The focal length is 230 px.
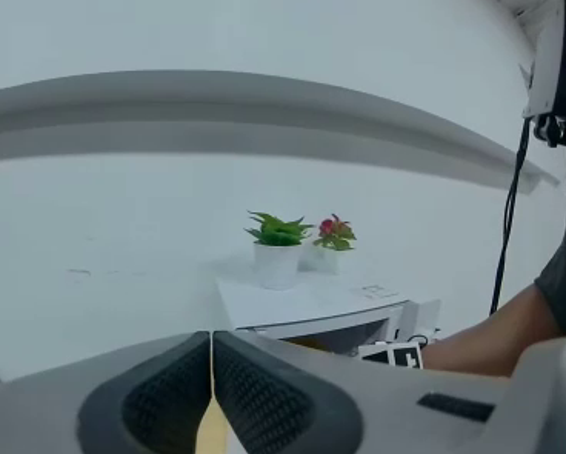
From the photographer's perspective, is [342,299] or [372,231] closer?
[342,299]

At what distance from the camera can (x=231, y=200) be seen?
24.96 inches

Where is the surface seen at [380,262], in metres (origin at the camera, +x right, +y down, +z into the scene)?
(0.353, 0.125, 0.850)

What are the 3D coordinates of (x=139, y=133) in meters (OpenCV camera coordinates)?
(-0.381, -0.265, 0.524)

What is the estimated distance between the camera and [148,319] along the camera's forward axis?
56.1 centimetres

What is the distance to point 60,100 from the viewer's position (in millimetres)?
393

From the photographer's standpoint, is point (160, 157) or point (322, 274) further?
point (322, 274)

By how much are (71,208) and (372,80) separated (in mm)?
926

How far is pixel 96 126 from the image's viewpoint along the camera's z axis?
472mm

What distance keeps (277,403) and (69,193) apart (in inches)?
27.95

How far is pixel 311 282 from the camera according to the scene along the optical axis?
58.3 cm

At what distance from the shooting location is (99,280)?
0.502m

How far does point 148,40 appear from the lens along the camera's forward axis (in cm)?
38.0

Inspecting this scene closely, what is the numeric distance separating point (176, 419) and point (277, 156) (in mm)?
672

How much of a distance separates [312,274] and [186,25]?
2.350 ft

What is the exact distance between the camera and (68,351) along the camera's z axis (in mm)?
466

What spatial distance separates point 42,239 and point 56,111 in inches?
15.44

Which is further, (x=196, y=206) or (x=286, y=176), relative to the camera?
(x=286, y=176)

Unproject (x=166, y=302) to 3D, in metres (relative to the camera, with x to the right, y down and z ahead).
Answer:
(-0.316, 0.219, 0.579)

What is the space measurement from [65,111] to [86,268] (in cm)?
47.8

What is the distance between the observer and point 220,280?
56.1cm
